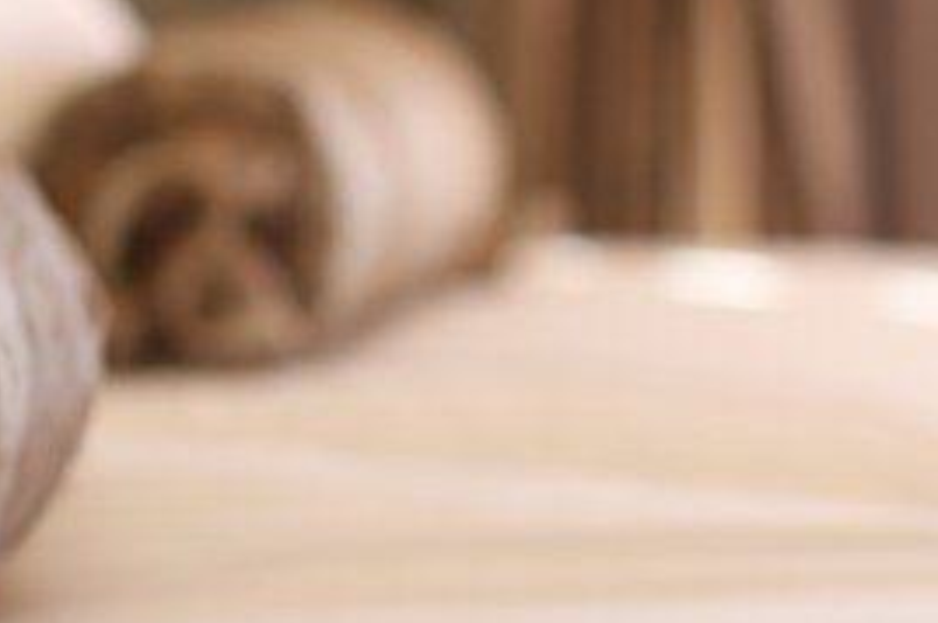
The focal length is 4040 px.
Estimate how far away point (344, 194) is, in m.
2.445
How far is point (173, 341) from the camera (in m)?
2.423
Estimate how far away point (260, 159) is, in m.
2.431
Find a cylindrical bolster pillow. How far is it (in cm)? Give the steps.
Location: (278, 176)
Edges: (75, 232), (498, 120)
Apparent size = sqrt((498 - 75)**2 + (232 - 120)**2) = 438 px
Actual size ~ 26.7 cm
Depth = focal length * actual size / apparent size = 4040 * 26.7 / 438 = 246.3 cm
